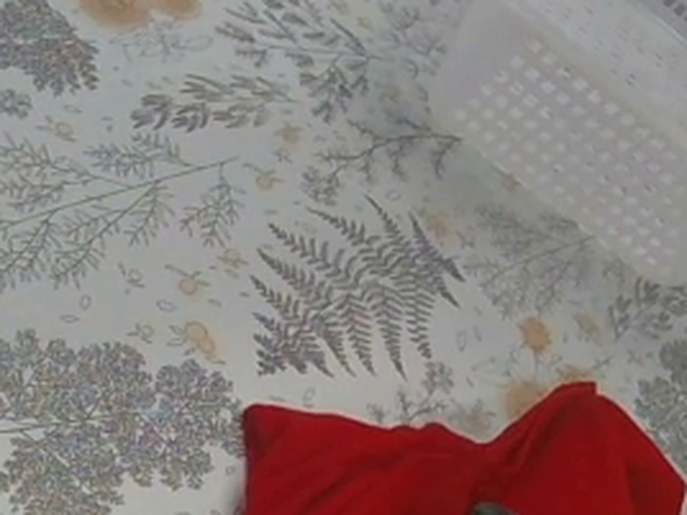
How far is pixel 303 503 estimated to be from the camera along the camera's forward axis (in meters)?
0.393

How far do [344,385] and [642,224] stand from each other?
0.239 meters

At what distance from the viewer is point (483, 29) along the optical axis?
55.8 cm

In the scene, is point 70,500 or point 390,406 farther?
point 390,406

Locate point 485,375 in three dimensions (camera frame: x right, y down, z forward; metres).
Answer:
(0.072, 0.062, 0.535)

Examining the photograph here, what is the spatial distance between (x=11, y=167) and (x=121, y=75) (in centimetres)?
9.4

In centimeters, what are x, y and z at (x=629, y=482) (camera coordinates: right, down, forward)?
(11.1, 8.9, 40.7)

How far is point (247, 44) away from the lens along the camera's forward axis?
1.902 feet

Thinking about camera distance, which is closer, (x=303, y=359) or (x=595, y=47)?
(x=303, y=359)

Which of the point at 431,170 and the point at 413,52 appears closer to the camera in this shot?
the point at 431,170

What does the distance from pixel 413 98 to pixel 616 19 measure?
25.2cm

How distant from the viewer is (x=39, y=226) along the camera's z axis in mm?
435

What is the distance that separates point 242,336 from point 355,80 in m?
0.211

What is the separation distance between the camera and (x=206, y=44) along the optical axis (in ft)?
1.843

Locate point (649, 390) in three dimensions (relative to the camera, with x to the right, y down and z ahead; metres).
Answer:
(0.172, 0.078, 0.602)

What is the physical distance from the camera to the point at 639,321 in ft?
2.075

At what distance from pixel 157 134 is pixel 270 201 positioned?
0.216 feet

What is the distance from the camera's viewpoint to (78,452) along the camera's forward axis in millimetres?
384

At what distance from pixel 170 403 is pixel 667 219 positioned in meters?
0.327

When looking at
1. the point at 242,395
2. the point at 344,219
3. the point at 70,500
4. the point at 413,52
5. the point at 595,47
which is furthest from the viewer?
the point at 595,47

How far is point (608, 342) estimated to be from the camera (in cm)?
60.6

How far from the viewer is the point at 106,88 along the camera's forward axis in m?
0.504

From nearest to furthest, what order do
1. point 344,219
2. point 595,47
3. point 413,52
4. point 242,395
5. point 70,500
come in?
point 70,500 → point 242,395 → point 344,219 → point 413,52 → point 595,47
